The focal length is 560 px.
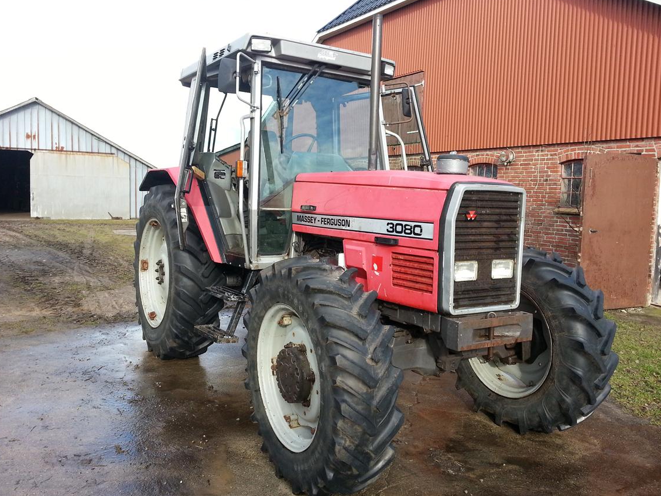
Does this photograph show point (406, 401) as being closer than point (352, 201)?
No

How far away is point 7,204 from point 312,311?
28.4 m

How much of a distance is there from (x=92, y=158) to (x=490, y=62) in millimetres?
15748

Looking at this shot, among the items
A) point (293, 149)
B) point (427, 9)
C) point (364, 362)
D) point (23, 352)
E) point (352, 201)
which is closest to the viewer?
point (364, 362)

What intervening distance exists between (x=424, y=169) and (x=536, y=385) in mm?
1717

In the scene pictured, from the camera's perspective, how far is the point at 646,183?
27.1 ft

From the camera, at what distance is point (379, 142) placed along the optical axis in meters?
4.32

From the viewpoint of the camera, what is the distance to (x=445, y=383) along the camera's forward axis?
4.84m

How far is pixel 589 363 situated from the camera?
11.2ft

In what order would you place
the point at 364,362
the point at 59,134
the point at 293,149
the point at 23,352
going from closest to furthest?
the point at 364,362 < the point at 293,149 < the point at 23,352 < the point at 59,134

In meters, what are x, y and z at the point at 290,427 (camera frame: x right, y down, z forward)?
(-0.23, 1.04, 3.27)

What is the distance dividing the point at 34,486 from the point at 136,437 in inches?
27.6

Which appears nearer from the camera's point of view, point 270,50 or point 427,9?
point 270,50

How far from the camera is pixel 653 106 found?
27.3 feet

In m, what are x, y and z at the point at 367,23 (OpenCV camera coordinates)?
(0.88, -5.34, 13.41)

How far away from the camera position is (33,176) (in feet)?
65.8

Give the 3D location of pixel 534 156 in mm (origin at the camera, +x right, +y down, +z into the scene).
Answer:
(3659, -1651, 10113)

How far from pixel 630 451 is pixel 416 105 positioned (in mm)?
2741

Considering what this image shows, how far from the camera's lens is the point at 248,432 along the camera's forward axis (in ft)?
12.3

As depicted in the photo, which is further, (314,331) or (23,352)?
(23,352)

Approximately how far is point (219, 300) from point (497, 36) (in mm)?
8366

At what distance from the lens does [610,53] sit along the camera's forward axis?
348 inches

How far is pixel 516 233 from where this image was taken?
3.25m
